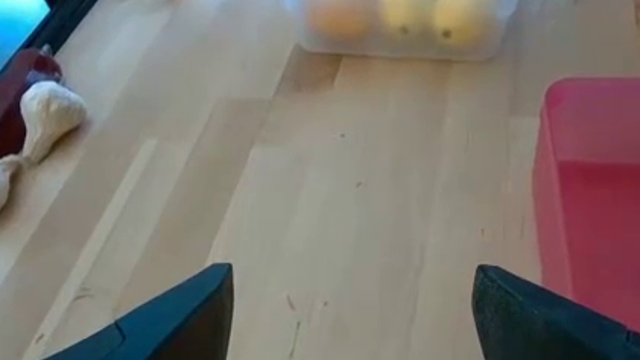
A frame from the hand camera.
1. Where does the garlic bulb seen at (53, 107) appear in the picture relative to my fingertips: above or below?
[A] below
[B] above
B
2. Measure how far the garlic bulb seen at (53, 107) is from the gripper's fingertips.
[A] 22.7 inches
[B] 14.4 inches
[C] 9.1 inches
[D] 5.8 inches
B
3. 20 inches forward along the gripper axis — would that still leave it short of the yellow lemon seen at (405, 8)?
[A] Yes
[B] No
B
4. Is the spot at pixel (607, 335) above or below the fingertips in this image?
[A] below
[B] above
A
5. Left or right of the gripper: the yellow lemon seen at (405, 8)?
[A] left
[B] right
B
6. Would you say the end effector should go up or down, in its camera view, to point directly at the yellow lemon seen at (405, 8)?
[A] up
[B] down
A
